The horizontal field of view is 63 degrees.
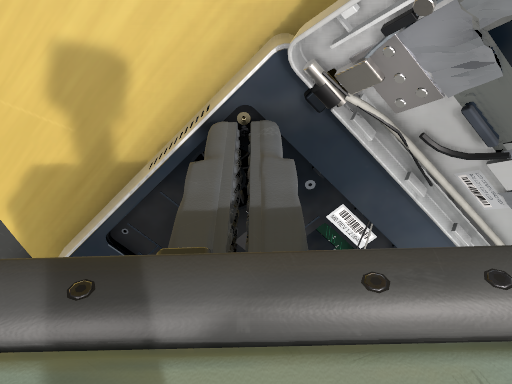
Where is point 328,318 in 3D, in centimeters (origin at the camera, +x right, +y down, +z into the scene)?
(1.1, 2.0, 6.6)

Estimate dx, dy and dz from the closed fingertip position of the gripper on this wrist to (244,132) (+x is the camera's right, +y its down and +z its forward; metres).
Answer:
(0.000, -0.004, -0.004)

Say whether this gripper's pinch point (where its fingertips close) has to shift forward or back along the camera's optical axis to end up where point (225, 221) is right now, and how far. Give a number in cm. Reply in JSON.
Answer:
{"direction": "back", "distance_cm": 5.5}

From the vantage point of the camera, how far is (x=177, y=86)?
0.18 metres

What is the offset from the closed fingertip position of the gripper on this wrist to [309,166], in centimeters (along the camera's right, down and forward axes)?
(2.7, 0.8, 1.7)

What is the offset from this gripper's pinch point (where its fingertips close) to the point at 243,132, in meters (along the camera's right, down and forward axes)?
(-0.001, -0.004, -0.005)

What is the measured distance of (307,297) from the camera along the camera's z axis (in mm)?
69

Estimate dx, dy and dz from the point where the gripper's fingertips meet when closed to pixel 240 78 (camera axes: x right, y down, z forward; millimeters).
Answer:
(-2, -25, -1)

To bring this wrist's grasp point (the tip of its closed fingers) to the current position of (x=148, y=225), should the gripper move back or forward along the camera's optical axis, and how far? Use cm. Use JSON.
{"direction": "forward", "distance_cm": 3.2}

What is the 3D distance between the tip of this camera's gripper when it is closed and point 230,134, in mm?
16

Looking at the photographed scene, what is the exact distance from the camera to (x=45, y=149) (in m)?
0.20

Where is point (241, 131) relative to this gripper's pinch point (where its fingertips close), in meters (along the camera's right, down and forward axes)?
(-0.001, -0.004, -0.006)

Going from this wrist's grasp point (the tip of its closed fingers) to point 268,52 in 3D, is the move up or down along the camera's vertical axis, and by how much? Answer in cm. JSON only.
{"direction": "up", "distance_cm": 3.3}

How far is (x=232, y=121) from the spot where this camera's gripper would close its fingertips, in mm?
13

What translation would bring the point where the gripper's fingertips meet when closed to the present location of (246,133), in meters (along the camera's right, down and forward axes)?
(0.001, -0.004, -0.005)

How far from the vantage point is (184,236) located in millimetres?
102

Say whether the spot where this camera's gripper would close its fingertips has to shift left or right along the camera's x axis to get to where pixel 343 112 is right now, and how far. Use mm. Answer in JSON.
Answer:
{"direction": "right", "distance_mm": 37}
